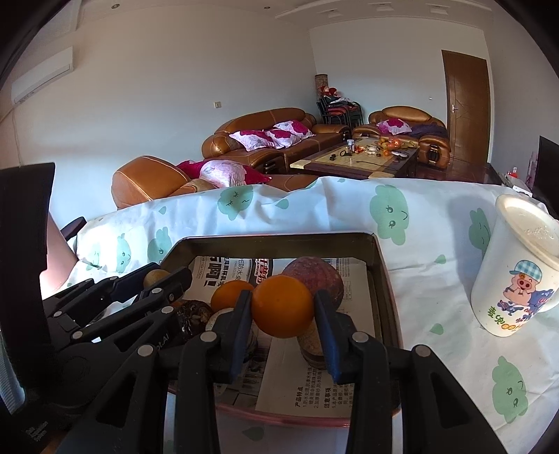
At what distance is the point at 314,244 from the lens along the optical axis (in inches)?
7.80

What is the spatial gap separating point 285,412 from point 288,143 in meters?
2.637

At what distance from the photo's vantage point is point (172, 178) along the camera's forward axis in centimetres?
107.0

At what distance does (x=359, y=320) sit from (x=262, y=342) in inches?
3.16

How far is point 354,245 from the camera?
0.627ft

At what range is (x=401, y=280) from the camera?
0.182m

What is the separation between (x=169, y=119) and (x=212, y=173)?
1479mm

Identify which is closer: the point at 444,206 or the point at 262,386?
the point at 262,386

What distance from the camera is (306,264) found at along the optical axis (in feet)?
0.502

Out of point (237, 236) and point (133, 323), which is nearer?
point (133, 323)

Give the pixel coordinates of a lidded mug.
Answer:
(517, 269)

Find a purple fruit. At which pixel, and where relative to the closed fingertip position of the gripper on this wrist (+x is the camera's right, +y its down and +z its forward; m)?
(316,276), offset (0.023, -0.012, 0.015)

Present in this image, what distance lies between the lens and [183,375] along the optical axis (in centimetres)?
5.1

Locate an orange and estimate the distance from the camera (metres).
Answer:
(282, 306), 0.103 metres

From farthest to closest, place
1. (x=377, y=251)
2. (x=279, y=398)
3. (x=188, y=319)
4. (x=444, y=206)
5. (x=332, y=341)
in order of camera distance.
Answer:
1. (x=444, y=206)
2. (x=377, y=251)
3. (x=188, y=319)
4. (x=279, y=398)
5. (x=332, y=341)

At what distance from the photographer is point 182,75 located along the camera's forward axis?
1.801 m

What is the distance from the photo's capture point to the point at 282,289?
109 mm

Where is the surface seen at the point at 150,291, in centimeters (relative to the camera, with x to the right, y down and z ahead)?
(-8.6, 3.3, 11.8)

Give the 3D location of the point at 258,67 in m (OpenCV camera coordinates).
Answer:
(-0.363, -2.674, 2.515)

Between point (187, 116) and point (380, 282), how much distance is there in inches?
108.11
